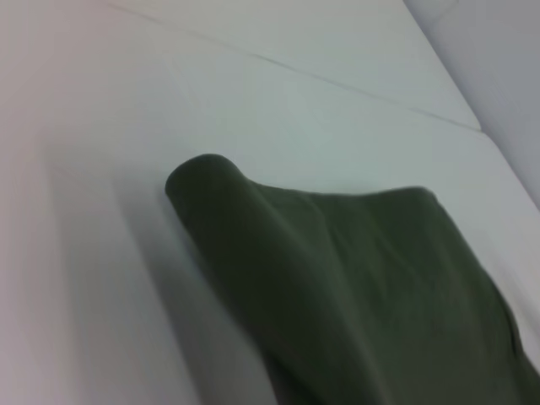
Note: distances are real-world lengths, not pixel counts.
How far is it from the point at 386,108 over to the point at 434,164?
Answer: About 3.1 in.
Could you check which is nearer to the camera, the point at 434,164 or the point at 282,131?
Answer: The point at 282,131.
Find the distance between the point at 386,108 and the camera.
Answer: About 20.9 in.
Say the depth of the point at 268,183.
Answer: About 12.6 in.
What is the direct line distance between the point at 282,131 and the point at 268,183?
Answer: About 2.4 in.
